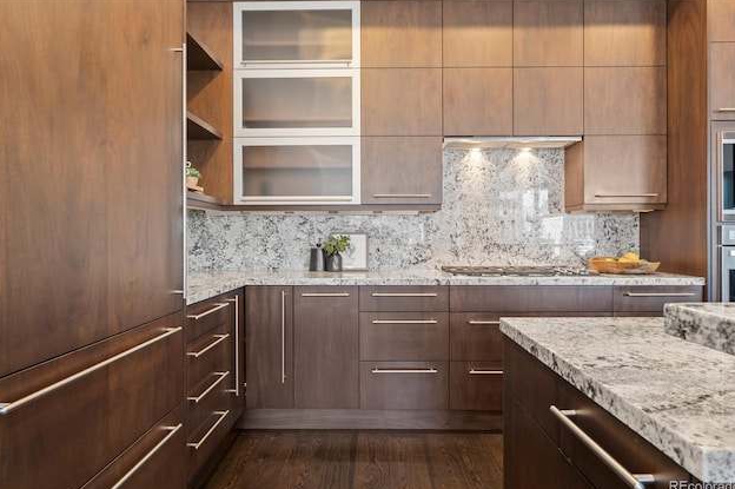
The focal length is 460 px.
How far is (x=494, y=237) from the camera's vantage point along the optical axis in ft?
10.6

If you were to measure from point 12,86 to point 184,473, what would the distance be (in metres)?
1.37

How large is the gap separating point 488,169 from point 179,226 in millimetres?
2248

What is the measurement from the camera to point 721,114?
257 cm

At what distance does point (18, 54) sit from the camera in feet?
2.84

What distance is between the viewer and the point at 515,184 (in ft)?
10.5

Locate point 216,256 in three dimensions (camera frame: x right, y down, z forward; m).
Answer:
(-1.05, 0.08, 3.20)

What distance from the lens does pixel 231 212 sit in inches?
122

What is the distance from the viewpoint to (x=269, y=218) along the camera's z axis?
3209 mm

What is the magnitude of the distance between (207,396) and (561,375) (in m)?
1.62

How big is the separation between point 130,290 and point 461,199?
93.7 inches

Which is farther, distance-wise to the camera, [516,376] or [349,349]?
[349,349]

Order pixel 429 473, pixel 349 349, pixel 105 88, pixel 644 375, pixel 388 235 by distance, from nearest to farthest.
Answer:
pixel 644 375, pixel 105 88, pixel 429 473, pixel 349 349, pixel 388 235

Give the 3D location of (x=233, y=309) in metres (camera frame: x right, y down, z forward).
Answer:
(-0.71, 0.35, 2.46)

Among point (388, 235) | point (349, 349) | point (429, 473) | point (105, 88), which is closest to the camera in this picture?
point (105, 88)

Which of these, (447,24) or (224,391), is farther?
(447,24)

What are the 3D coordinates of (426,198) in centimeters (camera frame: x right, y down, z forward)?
(37, -29, 286)

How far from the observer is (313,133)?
2.87 meters

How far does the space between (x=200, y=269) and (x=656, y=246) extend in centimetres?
306

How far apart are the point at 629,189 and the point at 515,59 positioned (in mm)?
1085

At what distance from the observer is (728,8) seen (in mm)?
2563

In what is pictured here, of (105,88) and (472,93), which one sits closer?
(105,88)

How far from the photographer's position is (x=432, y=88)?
2.86 metres
